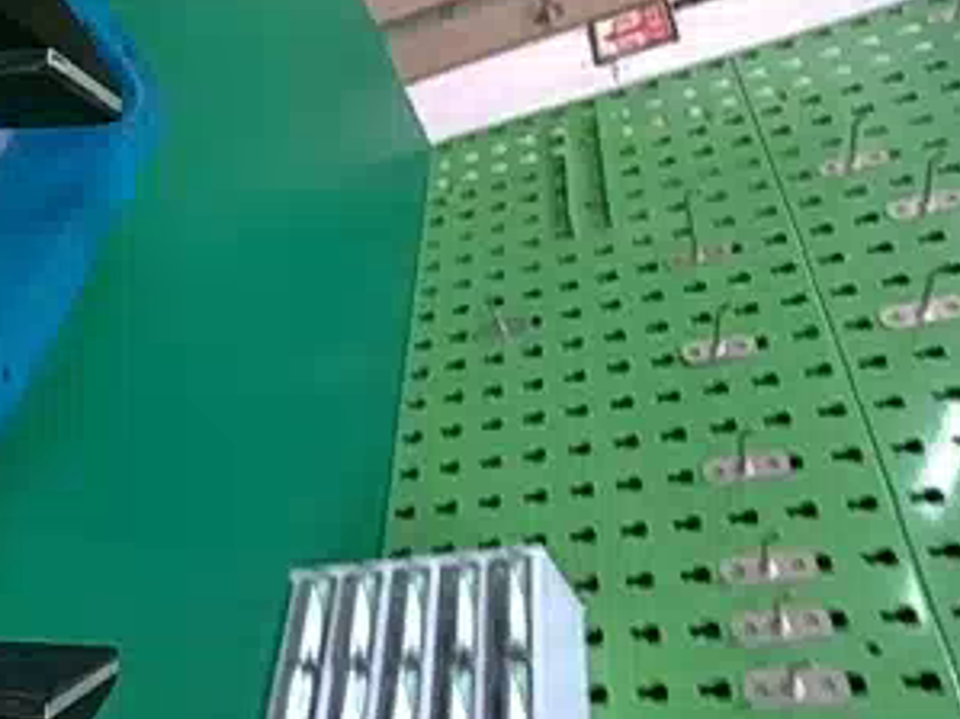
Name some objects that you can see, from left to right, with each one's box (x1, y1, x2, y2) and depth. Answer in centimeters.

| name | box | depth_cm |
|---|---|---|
| metal pegboard hook | [485, 295, 533, 340] | 88.2 |
| red sign | [591, 0, 677, 64] | 141.5 |
| metal pegboard hook | [671, 189, 735, 270] | 84.3 |
| metal pegboard hook | [822, 106, 893, 177] | 84.1 |

